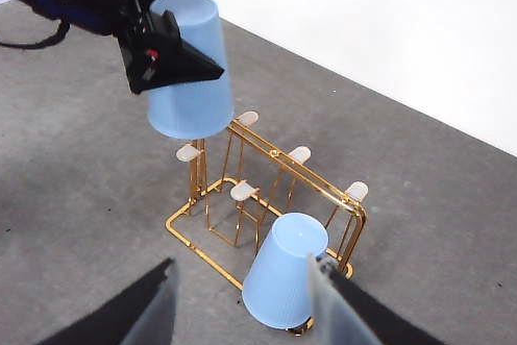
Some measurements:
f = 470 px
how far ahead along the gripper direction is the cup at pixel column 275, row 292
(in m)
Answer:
0.277 m
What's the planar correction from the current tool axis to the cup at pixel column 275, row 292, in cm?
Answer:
Right by 2.4 cm, then down by 20.1 cm
